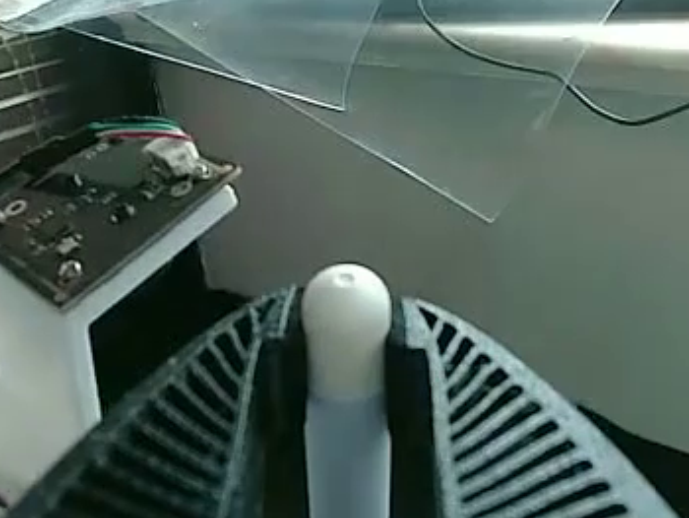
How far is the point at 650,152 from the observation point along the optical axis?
44.7cm

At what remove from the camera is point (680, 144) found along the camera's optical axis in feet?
1.420

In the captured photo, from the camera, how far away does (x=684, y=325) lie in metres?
0.507

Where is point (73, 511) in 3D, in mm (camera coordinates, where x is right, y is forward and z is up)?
(-26, 91, -24)

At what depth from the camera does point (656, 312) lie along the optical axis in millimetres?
513

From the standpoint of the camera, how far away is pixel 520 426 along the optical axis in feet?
0.333

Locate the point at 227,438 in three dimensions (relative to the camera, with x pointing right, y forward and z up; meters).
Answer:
(-0.013, 0.103, -0.020)

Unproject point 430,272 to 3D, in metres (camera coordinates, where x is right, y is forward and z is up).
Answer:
(0.059, 0.613, -0.009)

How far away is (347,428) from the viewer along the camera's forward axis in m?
0.134

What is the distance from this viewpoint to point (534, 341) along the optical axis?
1.906 feet

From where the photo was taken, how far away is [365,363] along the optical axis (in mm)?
128

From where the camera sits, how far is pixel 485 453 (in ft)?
0.321
